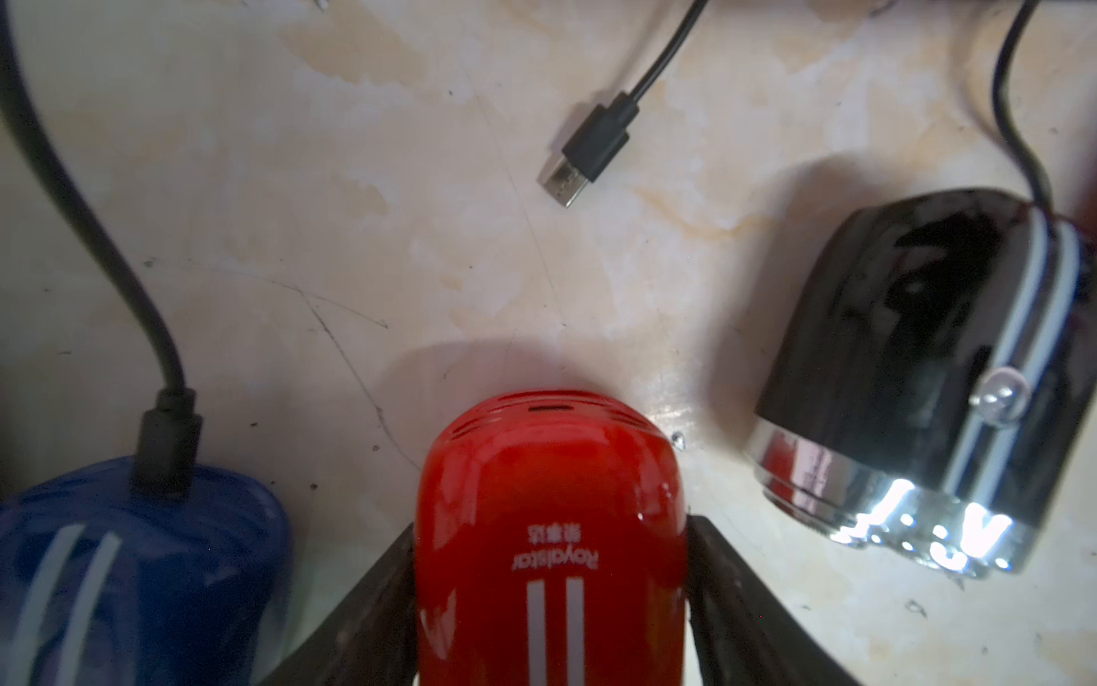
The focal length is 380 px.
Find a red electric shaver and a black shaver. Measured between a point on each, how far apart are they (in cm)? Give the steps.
Red electric shaver: pixel (552, 504), depth ~ 6.8 cm
Black shaver: pixel (915, 381), depth ~ 6.9 cm
Difference in the image plane ~ 6.8 cm
Depth difference = 6.9 - 6.8 = 0.1 cm
Distance = sqrt(difference in the image plane**2 + depth difference**2) = sqrt(6.8**2 + 0.1**2) = 6.8 cm
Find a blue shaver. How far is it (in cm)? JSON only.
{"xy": [135, 564], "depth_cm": 6.6}
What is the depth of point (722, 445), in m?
0.10
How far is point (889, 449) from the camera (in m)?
0.07
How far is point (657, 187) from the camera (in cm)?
9.2
